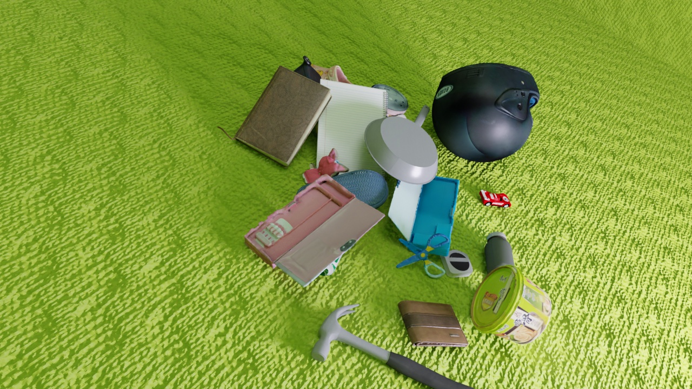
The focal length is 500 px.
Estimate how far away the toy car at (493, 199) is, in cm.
128.3
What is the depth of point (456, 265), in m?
1.086
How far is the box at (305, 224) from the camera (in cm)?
98.1
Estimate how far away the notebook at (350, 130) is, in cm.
121.2
